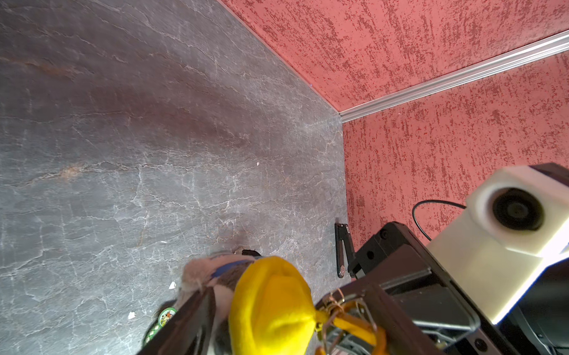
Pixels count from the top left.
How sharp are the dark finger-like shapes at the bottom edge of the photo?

Blurry, out of focus

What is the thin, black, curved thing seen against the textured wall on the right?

A cable

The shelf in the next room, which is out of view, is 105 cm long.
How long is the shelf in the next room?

The shelf in the next room is 105 cm long.

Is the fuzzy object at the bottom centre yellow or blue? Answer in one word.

Yellow

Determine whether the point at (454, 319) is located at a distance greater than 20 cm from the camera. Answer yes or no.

No.

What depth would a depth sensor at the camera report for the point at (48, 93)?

I'd say 22 cm.

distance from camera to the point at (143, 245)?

Roughly 26 cm from the viewpoint.

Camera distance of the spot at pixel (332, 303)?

10 cm or so.

